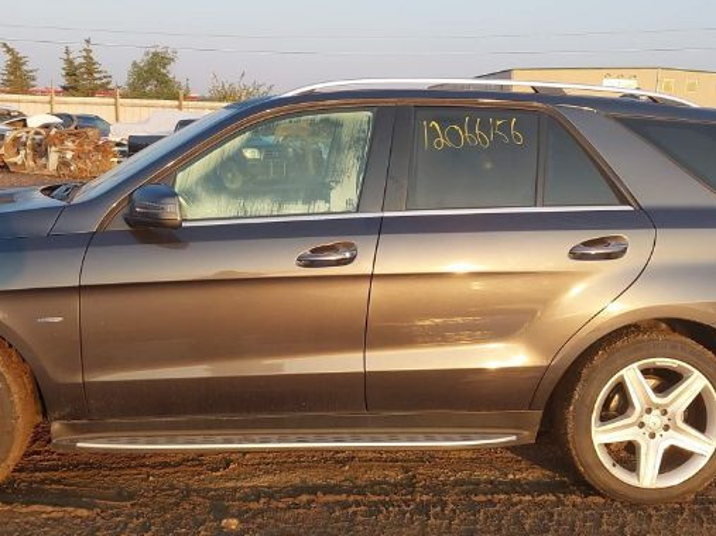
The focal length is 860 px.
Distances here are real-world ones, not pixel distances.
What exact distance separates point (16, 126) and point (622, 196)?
76.8ft

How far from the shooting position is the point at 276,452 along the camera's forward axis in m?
4.30

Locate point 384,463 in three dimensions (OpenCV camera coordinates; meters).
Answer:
(0.13, 0.95, 4.22)

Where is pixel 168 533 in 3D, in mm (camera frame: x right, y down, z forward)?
(-752, 1056, 3392)

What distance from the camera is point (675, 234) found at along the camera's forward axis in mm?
3733

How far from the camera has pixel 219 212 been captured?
3.61 meters

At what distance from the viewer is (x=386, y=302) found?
3534 millimetres

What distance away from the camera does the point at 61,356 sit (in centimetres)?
345

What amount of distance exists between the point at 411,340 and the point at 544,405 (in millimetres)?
670

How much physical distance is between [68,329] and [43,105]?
43717 mm

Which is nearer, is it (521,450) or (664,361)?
(664,361)

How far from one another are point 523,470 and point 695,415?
828mm

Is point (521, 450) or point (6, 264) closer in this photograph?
point (6, 264)

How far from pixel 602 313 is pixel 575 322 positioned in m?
0.12

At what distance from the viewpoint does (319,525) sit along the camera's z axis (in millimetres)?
3532

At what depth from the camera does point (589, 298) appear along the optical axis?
3.65 metres

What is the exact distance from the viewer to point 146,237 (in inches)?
137

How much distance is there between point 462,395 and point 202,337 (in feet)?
3.64

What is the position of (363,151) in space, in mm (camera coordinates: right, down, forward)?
(22, -502, 3720)

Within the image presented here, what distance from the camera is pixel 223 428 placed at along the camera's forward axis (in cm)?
356

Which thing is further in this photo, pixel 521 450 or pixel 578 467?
pixel 521 450
